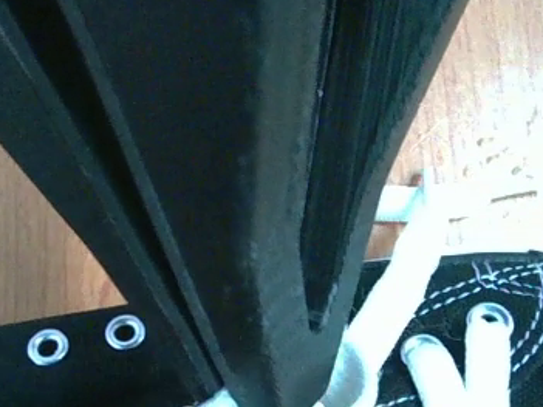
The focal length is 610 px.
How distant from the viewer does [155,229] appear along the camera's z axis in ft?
0.218

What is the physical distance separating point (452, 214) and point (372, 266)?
0.161 ft

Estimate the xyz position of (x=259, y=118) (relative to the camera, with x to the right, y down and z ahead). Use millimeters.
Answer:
(-1, -6, 46)

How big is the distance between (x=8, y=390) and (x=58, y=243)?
57mm

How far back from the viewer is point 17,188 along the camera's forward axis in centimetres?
17.6

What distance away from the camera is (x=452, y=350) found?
13.1 cm

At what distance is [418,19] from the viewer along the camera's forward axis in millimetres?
78

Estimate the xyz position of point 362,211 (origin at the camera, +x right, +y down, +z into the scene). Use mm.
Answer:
(12, 1, 80)

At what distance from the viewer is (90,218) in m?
0.065

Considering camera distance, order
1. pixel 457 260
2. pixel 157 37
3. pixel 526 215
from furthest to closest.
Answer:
pixel 526 215
pixel 457 260
pixel 157 37

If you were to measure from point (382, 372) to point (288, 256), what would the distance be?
0.076 m

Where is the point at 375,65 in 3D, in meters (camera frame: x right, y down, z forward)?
(0.013, -0.017, 0.080)

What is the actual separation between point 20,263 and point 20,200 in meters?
0.019

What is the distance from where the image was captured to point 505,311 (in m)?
0.137

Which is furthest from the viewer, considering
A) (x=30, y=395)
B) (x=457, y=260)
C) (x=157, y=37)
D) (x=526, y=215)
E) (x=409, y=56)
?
(x=526, y=215)

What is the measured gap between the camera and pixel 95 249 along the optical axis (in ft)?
0.226

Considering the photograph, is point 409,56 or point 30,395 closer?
point 409,56

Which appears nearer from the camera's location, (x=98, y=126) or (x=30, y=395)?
(x=98, y=126)

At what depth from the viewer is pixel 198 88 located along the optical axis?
0.046 metres

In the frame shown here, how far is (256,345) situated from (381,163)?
30 millimetres

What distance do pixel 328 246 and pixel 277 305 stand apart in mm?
18

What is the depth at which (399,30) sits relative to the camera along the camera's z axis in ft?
0.258

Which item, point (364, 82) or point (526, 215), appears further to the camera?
point (526, 215)
